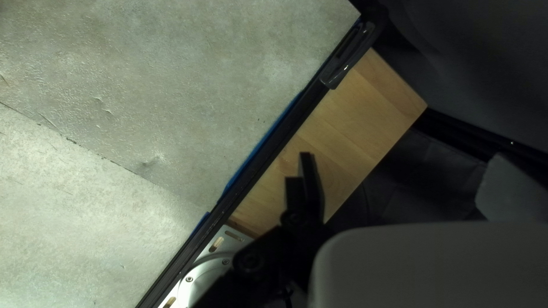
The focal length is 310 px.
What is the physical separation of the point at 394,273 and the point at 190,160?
0.33 metres

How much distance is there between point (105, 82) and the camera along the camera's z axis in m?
0.32

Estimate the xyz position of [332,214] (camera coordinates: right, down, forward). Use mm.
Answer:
(85, 89, 447)

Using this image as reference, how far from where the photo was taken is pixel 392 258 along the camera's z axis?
2.85 inches

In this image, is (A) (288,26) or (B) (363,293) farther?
(A) (288,26)

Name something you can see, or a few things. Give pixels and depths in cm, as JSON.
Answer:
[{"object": "black rail", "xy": [256, 157], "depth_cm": 37.3}]

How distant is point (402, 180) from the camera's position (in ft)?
4.66

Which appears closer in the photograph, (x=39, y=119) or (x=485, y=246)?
(x=485, y=246)

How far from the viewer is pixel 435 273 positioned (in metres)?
0.07

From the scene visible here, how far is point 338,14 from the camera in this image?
34.1 centimetres

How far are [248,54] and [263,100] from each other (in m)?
0.05

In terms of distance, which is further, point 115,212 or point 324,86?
point 115,212

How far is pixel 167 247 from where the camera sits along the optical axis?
40.8 cm

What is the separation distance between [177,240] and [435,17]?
391 millimetres

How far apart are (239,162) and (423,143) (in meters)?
1.23

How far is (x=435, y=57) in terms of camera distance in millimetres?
322

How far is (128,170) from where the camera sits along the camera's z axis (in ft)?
1.18

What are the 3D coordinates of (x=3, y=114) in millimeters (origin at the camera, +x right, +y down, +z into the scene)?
(-277, -40, 311)
